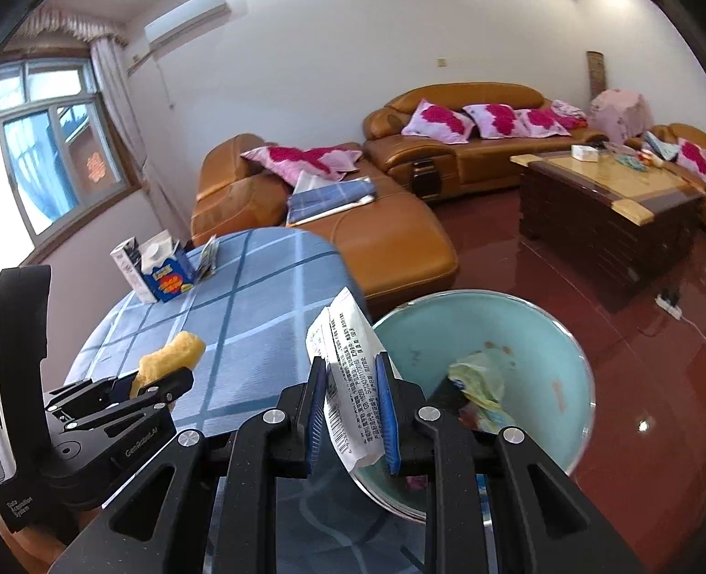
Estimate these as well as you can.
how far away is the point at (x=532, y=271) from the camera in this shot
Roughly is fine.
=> Roughly 1.12 metres.
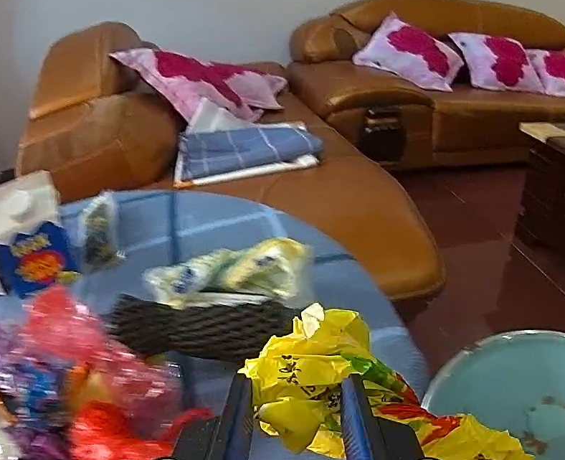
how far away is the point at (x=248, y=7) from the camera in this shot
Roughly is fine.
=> Roughly 2.35 metres.
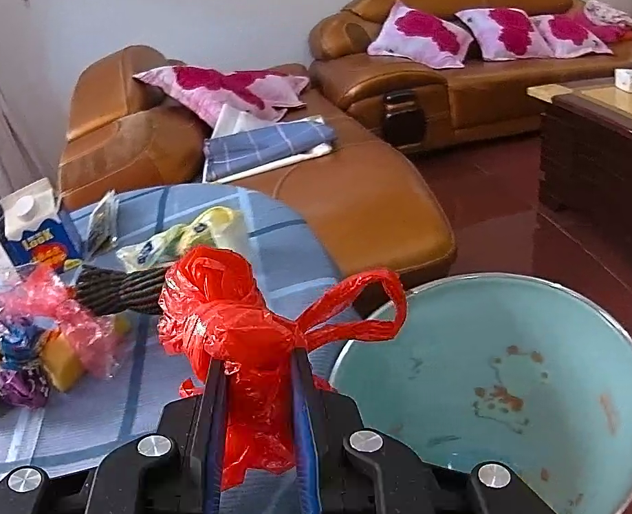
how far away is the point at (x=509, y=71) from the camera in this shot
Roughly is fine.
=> Roughly 1.78 metres.
